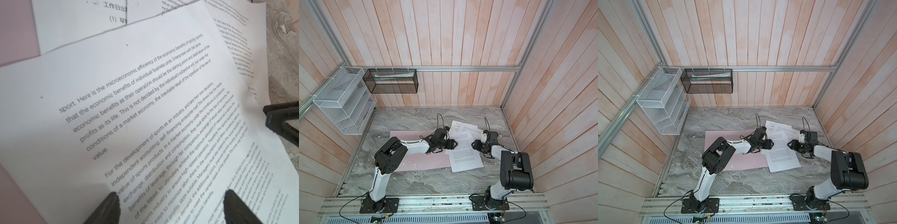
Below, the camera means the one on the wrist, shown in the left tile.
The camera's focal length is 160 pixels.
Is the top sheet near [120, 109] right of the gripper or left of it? left
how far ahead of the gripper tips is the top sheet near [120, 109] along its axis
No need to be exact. about 0.04 metres
